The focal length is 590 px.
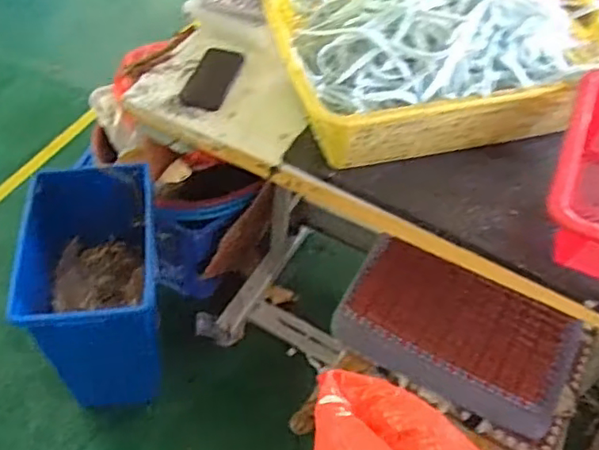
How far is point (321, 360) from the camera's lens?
144.4 cm

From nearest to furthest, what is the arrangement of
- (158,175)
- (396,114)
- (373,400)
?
(373,400), (396,114), (158,175)

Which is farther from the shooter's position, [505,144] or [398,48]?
[505,144]

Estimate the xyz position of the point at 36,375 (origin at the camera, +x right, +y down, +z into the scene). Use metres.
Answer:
(-0.623, 0.357, 1.355)

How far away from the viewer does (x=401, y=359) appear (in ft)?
3.229

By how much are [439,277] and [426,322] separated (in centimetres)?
8.4

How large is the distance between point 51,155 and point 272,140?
95.7 centimetres

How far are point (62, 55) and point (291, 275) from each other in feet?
4.147

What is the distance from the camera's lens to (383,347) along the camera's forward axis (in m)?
0.977

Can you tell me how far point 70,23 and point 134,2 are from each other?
0.314m

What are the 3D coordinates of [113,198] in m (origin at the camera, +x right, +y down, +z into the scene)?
(-0.422, -0.059, 1.305)

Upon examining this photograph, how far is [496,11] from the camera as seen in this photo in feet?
2.748

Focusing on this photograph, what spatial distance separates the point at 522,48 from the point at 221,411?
1.011 metres

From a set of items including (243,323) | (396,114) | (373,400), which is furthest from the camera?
(243,323)

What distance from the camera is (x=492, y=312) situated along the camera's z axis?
990mm

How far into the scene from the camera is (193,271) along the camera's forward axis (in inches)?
58.69

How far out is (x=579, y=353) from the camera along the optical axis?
1.030 meters

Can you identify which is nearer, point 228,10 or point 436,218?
point 436,218

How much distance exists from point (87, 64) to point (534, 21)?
1811mm

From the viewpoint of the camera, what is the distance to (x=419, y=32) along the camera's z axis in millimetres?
825

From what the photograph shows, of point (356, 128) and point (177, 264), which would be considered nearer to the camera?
point (356, 128)

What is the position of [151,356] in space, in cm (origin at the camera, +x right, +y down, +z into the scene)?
(-31.8, 28.2, 125.2)

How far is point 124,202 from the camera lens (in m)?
1.308
